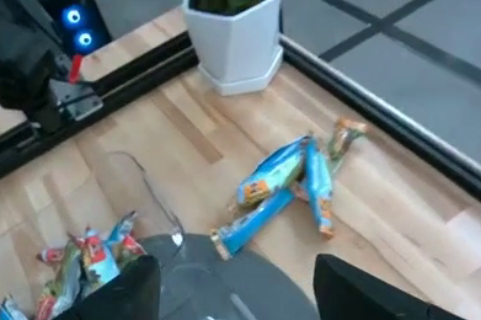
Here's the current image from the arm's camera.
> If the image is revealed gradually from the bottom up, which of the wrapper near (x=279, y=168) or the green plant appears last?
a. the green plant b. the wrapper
a.
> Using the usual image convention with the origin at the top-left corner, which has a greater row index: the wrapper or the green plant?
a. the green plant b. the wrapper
b.
